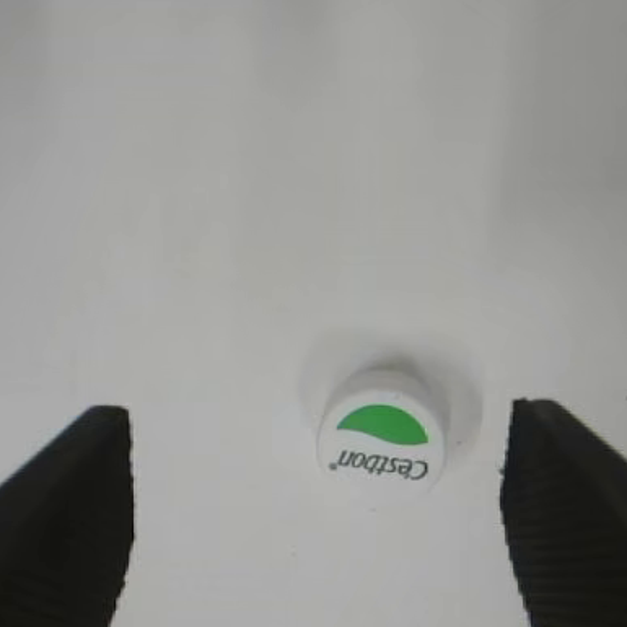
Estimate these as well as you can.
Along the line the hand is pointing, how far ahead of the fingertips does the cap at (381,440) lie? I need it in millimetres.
54
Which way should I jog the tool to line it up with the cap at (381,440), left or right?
right
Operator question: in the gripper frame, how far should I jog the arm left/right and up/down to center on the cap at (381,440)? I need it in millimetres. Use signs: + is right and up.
[15, -34]
